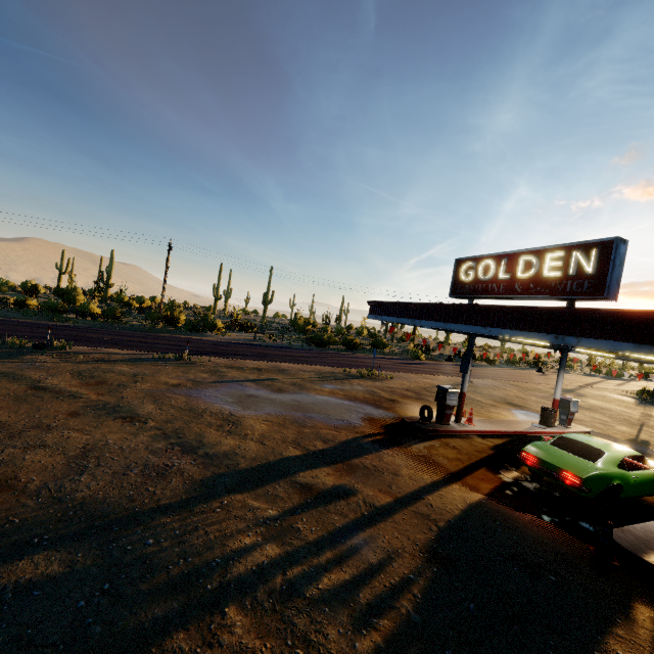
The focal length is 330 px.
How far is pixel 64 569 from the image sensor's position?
14.4 ft

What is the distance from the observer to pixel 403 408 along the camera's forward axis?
51.3ft

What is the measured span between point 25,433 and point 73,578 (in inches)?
214

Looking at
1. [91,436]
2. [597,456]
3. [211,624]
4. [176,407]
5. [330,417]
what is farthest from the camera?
[330,417]

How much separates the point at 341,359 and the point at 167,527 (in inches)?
901

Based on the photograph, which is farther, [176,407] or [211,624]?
[176,407]

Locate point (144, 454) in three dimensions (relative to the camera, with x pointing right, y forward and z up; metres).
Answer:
(-4.29, 7.68, -2.99)

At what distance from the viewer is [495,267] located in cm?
1123

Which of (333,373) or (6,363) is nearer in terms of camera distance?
(6,363)

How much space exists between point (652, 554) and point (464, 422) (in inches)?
306

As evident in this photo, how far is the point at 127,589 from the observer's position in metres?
4.24

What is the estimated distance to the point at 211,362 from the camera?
18750 millimetres

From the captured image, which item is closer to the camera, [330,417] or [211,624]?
[211,624]

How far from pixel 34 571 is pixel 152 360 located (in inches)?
546

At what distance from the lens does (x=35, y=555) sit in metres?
4.55

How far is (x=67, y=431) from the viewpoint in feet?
27.1

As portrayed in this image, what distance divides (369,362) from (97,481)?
2374 cm

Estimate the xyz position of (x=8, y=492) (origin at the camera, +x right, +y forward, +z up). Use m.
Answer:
(-5.65, 5.80, -2.93)

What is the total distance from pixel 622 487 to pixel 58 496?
1273 centimetres

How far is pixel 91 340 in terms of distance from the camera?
1942cm

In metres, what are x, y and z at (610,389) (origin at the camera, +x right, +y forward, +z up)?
(31.81, 36.69, -7.05)

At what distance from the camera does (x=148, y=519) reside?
5.55m

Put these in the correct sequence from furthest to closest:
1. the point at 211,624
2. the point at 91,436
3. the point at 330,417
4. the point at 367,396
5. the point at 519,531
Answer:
the point at 367,396, the point at 330,417, the point at 91,436, the point at 519,531, the point at 211,624
